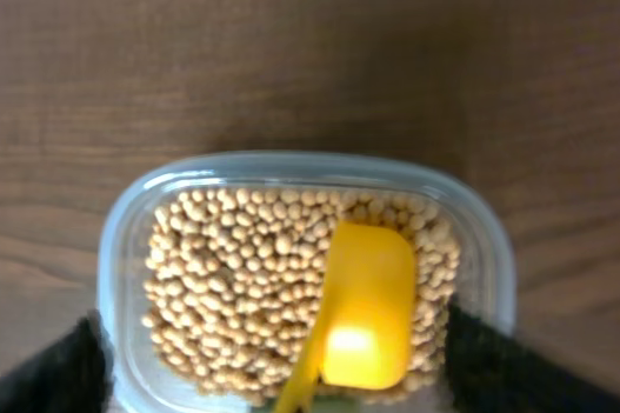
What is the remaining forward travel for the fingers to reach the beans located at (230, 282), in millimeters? About 65 millimeters along the axis.
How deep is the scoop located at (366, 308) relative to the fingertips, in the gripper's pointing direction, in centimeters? Around 4.3 centimeters forward.
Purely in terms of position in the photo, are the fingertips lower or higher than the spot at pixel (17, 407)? In the photo, the fingertips appear higher than the spot at pixel (17, 407).
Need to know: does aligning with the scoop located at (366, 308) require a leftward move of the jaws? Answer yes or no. no
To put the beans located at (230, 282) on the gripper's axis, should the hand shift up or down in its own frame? Go down.
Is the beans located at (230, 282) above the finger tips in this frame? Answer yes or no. Yes.
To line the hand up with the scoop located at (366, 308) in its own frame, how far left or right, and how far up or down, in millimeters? You'd move 39 millimeters right and 22 millimeters down.
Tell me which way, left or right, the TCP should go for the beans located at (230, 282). Left, judging by the image.
